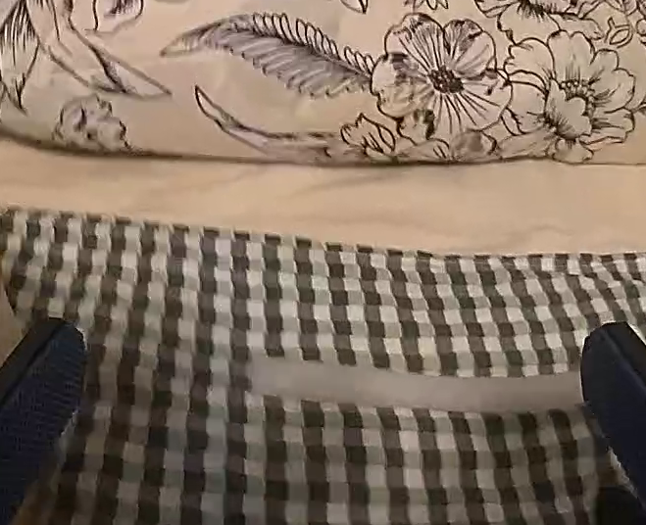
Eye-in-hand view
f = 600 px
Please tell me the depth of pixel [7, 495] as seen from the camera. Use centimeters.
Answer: about 8.3 cm
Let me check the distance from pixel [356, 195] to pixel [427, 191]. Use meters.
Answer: about 0.054 m
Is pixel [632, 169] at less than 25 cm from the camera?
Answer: no
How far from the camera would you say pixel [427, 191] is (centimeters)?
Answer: about 43.1 cm
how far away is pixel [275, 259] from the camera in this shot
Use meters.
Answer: about 0.362 m
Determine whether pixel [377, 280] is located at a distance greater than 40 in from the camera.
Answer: no
